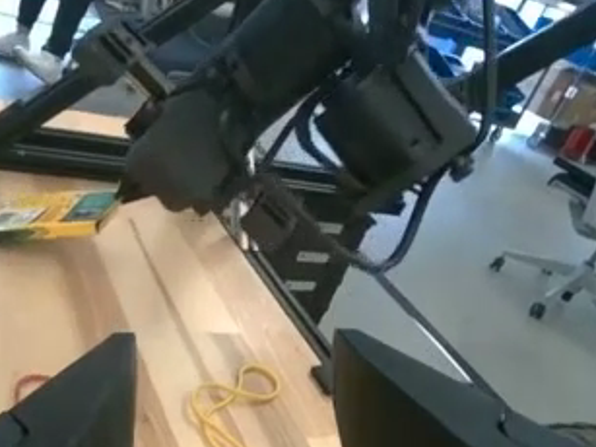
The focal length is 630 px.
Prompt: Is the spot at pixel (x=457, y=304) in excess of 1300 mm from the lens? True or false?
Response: True.

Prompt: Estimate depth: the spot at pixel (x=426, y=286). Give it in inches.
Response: Roughly 107.0 in.

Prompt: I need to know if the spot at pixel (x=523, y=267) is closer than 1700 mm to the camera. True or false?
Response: False.

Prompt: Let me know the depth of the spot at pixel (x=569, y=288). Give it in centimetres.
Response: Roughly 304.0 cm.

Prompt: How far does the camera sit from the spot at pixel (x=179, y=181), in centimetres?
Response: Its depth is about 34.4 cm.

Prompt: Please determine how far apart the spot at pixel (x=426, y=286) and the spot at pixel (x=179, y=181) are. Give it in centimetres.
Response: Best guess: 246.1 cm.

